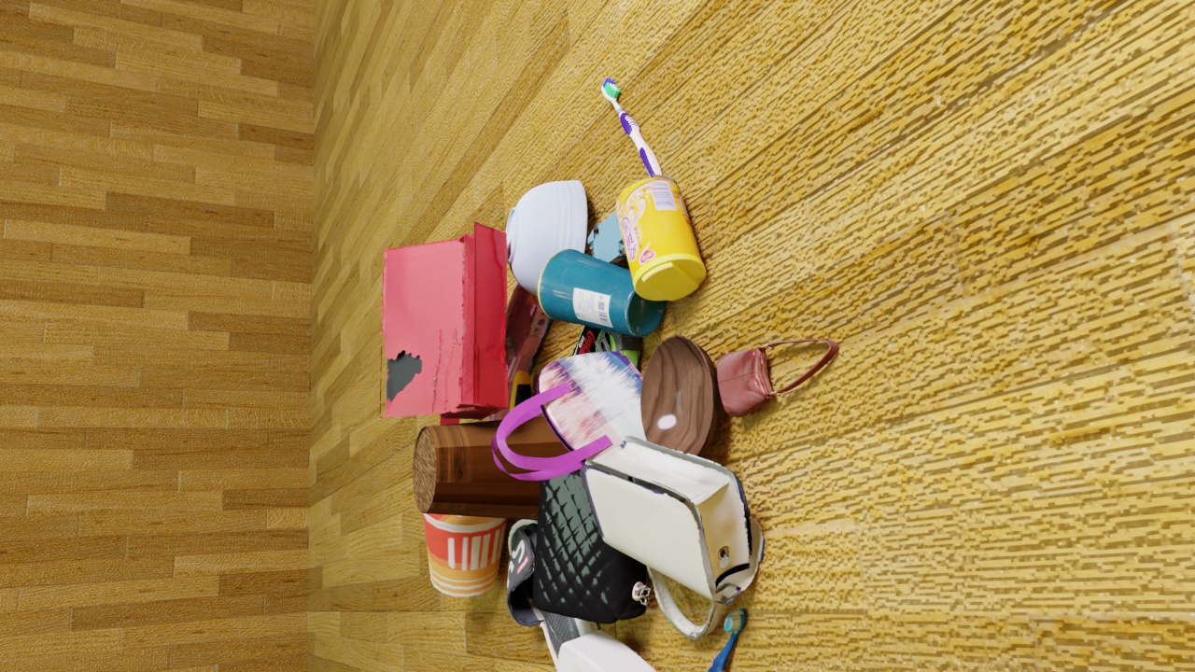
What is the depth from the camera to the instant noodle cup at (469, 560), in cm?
119.1
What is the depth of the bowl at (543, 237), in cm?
102.1
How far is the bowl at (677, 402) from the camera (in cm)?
77.8
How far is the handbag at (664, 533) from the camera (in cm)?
74.2
